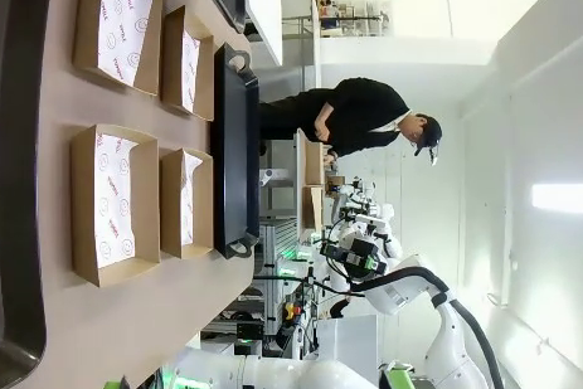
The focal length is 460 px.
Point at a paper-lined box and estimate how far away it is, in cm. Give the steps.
Location: (115, 160)
Edge pixels: (115, 126), (115, 282)
Size in the image = 282 − 126 = 156 px
True size ≈ 15.8 cm
Distance from the camera = focal length × true size / size in the image = 460 × 15.8 / 156 = 46.6 cm
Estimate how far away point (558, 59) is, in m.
2.78
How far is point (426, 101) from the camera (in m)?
4.52
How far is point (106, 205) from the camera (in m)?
0.45
